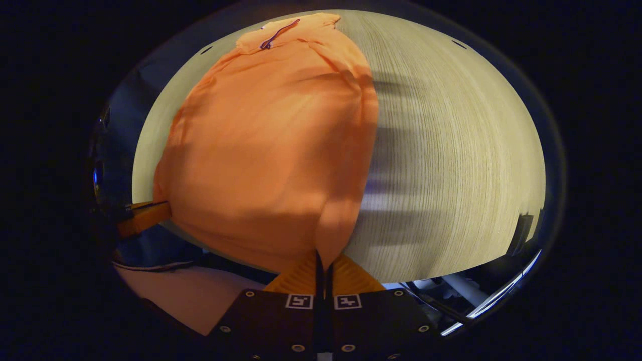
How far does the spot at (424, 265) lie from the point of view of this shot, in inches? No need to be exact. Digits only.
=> 5
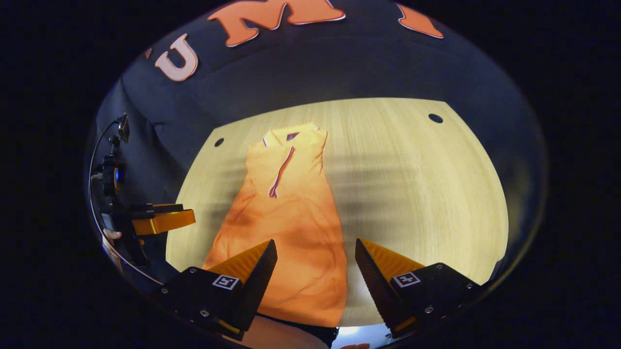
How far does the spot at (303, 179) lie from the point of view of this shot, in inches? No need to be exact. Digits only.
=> 15
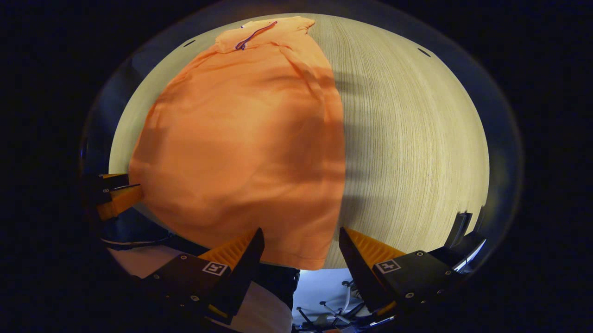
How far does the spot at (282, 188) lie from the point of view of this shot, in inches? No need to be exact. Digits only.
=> 6
